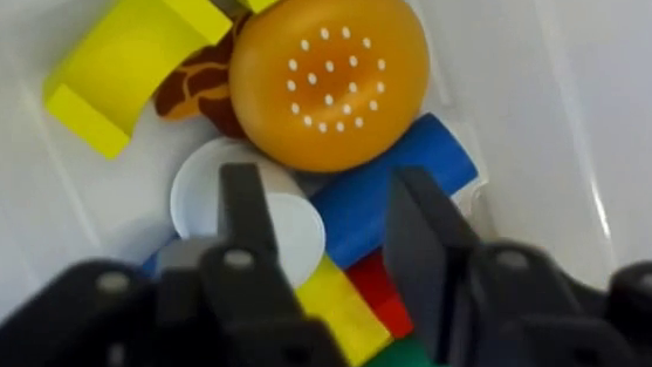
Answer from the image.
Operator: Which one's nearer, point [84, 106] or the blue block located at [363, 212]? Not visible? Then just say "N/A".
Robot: point [84, 106]
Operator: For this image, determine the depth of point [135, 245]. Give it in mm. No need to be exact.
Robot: 318 mm
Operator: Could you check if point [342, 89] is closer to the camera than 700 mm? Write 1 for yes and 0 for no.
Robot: 1
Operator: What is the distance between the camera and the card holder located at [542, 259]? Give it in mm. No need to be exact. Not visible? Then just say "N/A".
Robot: N/A
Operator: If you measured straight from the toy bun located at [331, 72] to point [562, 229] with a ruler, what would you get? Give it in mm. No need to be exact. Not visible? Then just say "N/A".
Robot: 140 mm
